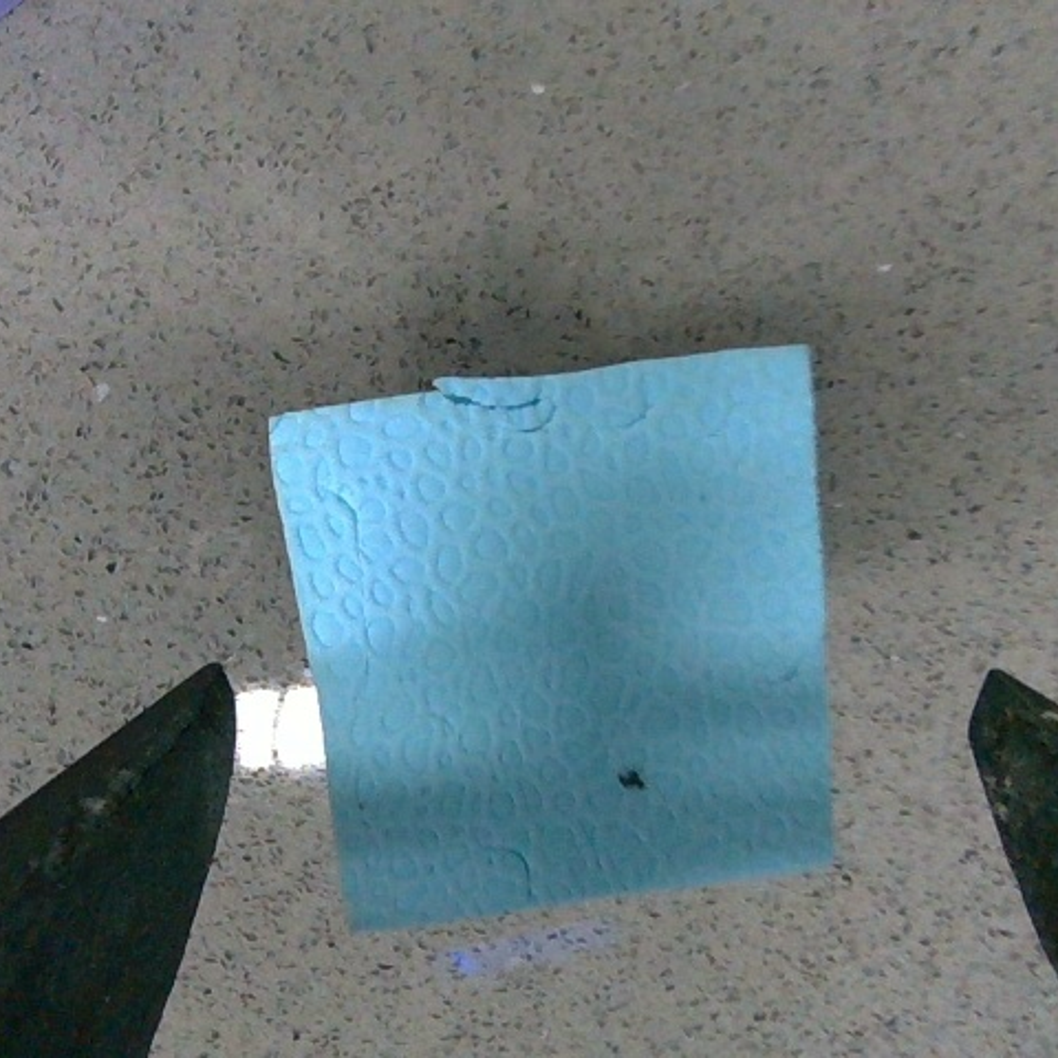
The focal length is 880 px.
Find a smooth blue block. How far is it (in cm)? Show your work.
Position in the image: (556, 574)
Endpoints: (536, 377), (608, 893)
Size in the image = sqrt((608 - 536)**2 + (893 - 377)**2) = 521 px
Actual size ~ 5.9 cm
Distance = focal length * actual size / size in the image = 880 * 5.9 / 521 = 10.0 cm
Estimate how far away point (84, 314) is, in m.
0.208
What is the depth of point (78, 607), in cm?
21.2
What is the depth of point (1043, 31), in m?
0.216
